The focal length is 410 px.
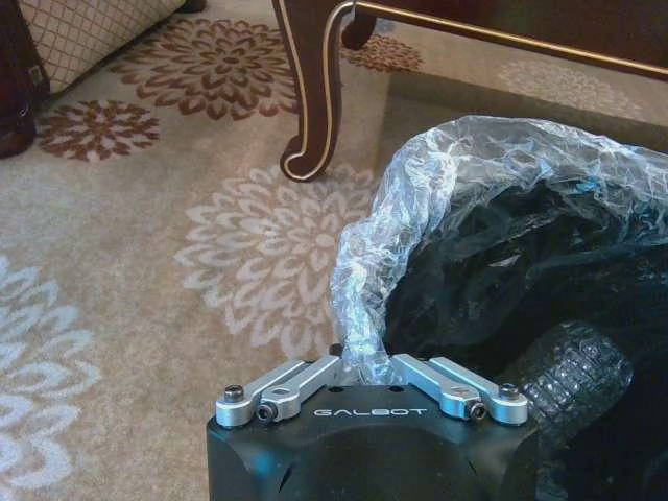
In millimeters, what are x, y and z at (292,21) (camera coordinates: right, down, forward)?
(-68, -343, 591)

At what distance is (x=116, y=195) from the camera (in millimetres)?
698

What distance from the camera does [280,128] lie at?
91.4 cm

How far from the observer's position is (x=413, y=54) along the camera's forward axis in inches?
52.65

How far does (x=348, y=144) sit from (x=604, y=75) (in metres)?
1.169

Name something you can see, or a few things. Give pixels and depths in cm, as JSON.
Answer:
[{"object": "curved table leg", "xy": [314, 94], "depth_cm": 67.1}]

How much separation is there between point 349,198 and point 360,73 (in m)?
0.569

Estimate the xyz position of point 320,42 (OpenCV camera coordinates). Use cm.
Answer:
(-2.8, -32.1, 60.7)

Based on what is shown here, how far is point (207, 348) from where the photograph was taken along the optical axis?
21.10 inches

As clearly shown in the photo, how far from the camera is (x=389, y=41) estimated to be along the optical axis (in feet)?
4.541

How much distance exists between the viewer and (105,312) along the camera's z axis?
54.8 centimetres

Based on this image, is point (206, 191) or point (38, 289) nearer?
point (38, 289)

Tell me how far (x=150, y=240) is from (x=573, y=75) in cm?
149.8

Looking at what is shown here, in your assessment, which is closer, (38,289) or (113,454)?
(113,454)

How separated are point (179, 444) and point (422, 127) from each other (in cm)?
85.6

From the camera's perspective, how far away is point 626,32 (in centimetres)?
53.4

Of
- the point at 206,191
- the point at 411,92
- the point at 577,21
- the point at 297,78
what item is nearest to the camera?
the point at 577,21

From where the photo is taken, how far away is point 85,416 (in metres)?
0.458
